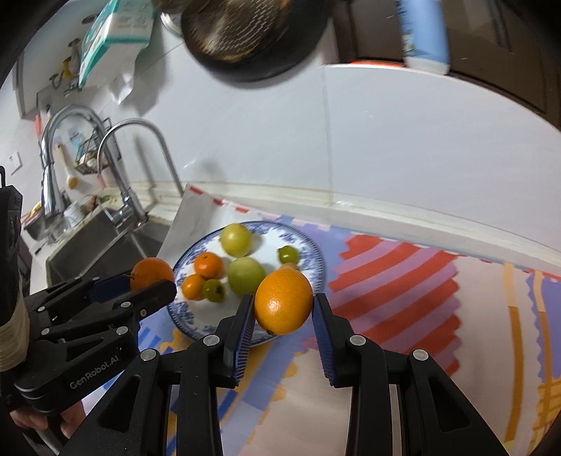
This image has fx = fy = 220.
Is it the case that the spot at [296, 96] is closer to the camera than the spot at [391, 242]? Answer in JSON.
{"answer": true}

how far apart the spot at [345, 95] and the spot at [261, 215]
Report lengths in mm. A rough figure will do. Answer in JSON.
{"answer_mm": 236}

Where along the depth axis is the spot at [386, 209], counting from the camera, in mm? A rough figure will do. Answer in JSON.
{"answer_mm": 289}

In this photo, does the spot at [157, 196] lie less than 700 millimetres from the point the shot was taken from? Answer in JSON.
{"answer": true}

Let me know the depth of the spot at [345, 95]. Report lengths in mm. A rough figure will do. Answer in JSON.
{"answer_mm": 212}

